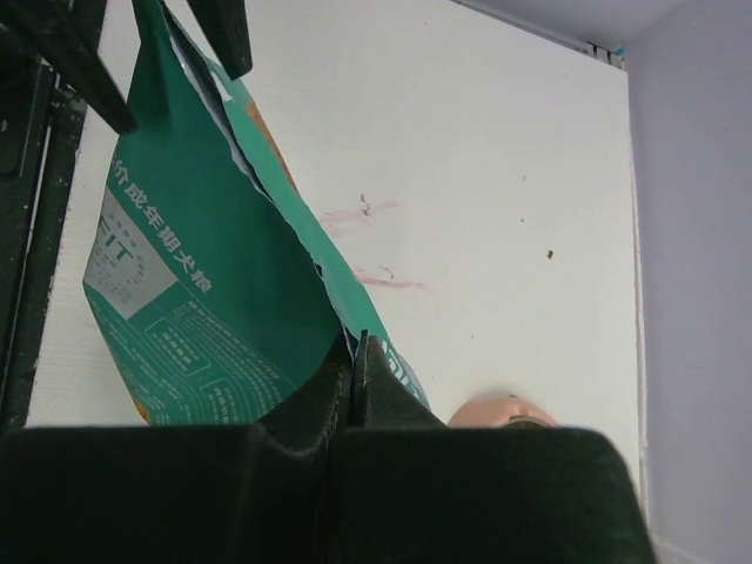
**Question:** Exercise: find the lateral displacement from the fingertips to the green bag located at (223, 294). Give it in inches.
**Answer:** left by 2.0 inches

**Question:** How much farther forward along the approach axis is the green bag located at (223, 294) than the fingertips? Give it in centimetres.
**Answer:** 2.7 centimetres

